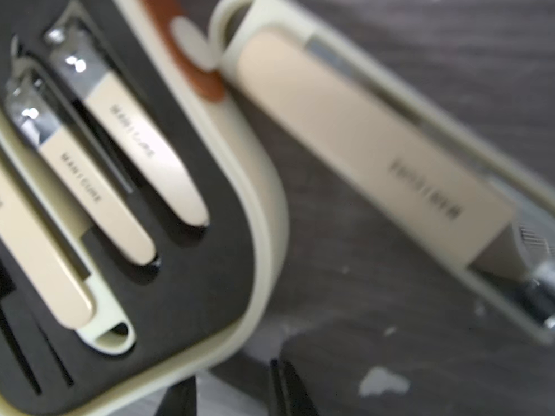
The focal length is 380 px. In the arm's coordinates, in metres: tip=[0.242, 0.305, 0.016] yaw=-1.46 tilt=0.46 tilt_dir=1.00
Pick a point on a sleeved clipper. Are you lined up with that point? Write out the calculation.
Sleeved clipper: at (394, 152)
Spot straight below the gripper: (257, 364)
Error right in the picture ≈ 0.029 m
Error up in the picture ≈ 0.057 m
Picture right, in the arm's axes = (cos(yaw), sin(yaw)) = (cos(-1.46), sin(-1.46)) = (0.111, -0.994)
Picture up, in the arm's axes = (-sin(yaw), cos(yaw)) = (0.994, 0.111)
Move = error right * picture right + error up * picture up = 0.029 * (0.111, -0.994) + 0.057 * (0.994, 0.111) = (0.060, -0.022) m
Target = tip + move = (0.242, 0.305) + (0.060, -0.022) = (0.302, 0.283) m
Length of the move = sqrt(0.060^2 + (-0.022)^2) = 0.064 m
Lined up (within 0.02 m)? 0.064 >= 0.02, so no
